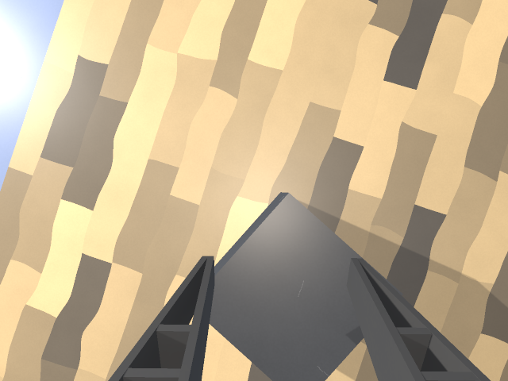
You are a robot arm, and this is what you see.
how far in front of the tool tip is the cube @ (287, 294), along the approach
1.9 centimetres.
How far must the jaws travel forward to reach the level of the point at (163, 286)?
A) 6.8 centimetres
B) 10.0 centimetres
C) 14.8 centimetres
A)
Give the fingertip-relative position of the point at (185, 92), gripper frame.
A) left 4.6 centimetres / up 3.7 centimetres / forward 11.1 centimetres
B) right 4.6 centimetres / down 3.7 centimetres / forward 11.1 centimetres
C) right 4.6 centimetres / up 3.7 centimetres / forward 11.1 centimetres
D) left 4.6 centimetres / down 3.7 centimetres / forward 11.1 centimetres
A)
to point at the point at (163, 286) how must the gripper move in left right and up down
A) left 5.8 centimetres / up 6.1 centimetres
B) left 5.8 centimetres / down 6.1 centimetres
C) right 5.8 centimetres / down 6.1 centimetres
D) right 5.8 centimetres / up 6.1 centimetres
B)
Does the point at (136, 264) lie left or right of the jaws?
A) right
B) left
B)
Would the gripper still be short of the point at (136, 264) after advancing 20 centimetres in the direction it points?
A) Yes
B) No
B)
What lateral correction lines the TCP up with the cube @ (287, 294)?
Right 0.5 centimetres.
